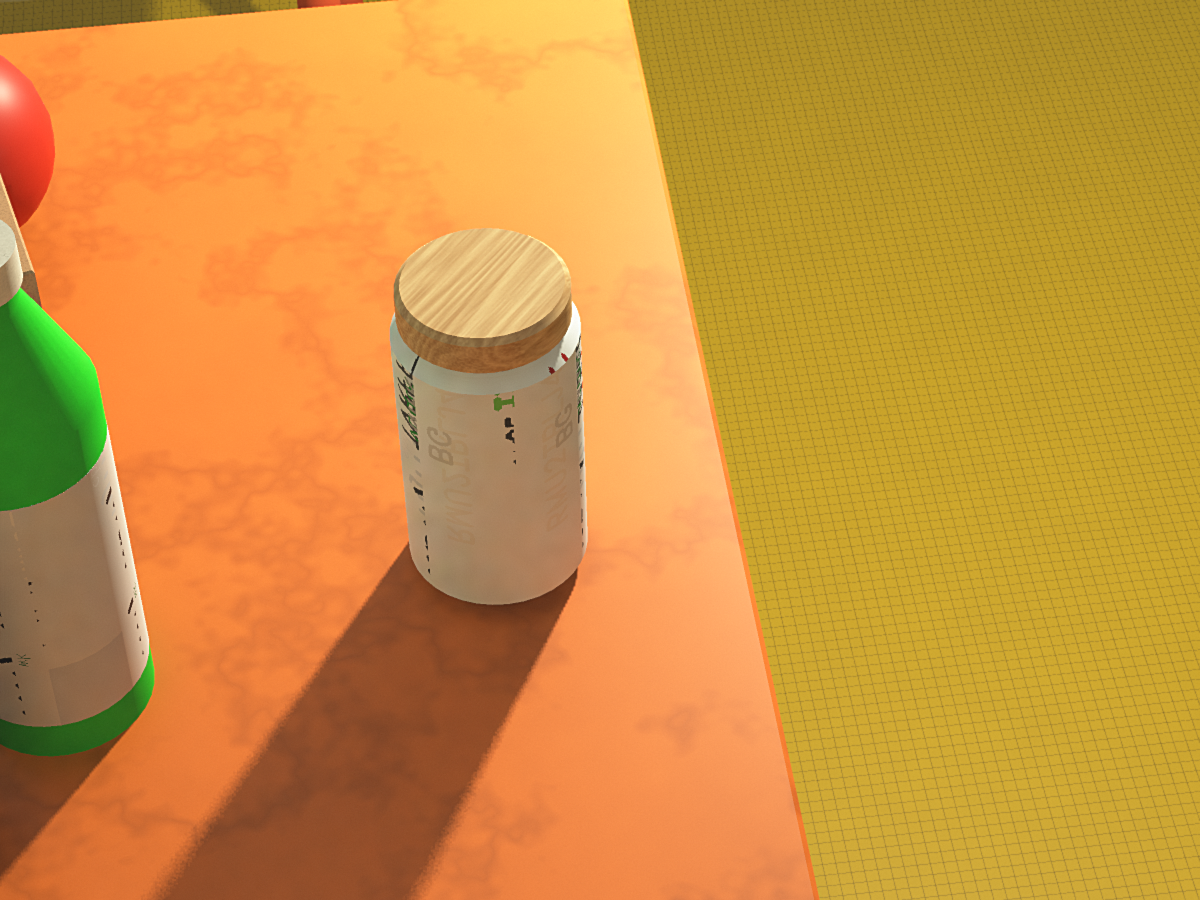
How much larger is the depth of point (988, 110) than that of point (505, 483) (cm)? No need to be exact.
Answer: 151
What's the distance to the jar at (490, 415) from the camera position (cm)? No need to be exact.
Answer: 91
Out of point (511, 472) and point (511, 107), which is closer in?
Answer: point (511, 472)
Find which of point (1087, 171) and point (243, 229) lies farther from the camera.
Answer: point (1087, 171)
